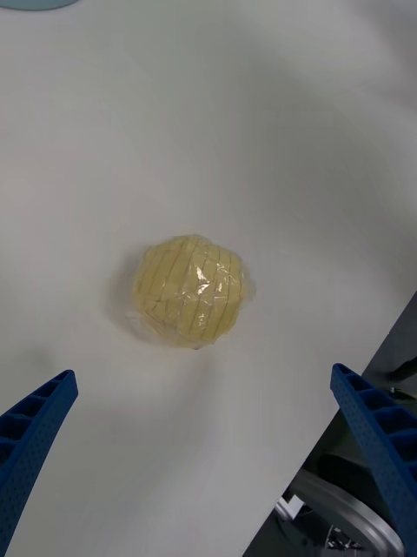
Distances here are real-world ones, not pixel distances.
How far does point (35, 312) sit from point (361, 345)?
9.51 inches

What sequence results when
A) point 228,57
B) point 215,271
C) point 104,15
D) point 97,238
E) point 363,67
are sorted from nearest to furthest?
point 215,271 → point 97,238 → point 104,15 → point 228,57 → point 363,67

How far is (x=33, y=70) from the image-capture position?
252 mm

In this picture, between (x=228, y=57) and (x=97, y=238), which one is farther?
(x=228, y=57)

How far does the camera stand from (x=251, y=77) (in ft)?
1.052

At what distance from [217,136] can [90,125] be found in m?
0.102

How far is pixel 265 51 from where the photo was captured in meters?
0.337

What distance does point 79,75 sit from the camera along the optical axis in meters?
0.263

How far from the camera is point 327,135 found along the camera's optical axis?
33.1cm

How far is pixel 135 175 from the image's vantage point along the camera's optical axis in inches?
10.02

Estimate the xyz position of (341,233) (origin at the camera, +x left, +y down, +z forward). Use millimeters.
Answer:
(-118, -41, 300)

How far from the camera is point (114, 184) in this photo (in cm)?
24.7

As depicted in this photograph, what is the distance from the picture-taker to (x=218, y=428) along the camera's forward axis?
0.728ft

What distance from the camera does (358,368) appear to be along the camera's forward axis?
26.8 centimetres

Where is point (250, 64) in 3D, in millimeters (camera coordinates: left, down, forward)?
(-42, -206, 325)

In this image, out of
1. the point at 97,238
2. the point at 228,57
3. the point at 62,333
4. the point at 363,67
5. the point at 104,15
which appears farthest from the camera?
the point at 363,67

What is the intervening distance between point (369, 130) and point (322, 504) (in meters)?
0.434

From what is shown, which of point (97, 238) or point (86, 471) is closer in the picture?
point (86, 471)

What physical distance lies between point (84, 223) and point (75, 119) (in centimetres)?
8.4

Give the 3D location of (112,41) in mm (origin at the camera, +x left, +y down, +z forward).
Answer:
(79, -199, 282)

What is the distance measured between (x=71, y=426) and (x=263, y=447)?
0.124m

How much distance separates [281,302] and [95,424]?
0.505 feet

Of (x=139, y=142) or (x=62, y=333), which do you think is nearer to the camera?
(x=62, y=333)
